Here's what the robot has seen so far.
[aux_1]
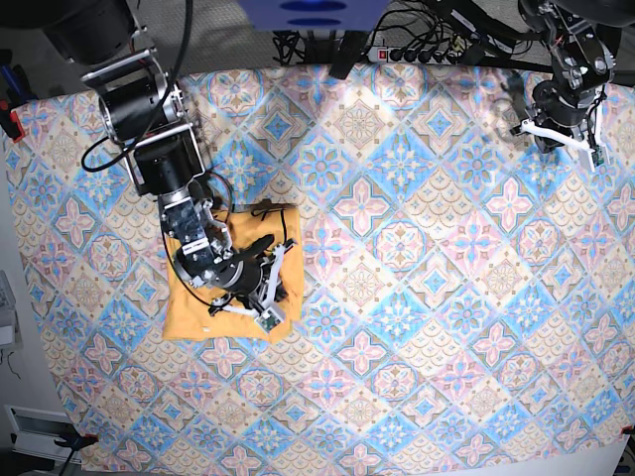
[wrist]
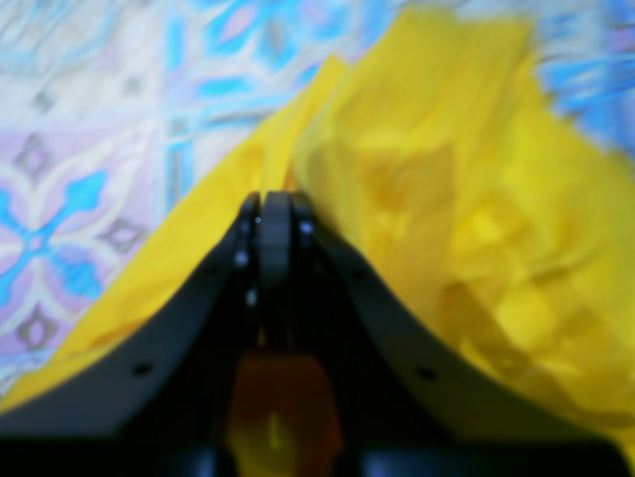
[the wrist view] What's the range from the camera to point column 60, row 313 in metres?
0.117

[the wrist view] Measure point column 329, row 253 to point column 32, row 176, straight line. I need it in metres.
0.110

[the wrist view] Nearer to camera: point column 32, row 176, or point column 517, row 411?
point column 517, row 411

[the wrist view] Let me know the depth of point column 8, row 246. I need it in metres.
0.115

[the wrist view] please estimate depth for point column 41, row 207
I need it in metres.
0.118

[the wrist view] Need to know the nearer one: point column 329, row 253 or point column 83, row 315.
point column 329, row 253

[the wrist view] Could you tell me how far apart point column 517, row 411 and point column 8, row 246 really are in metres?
0.150

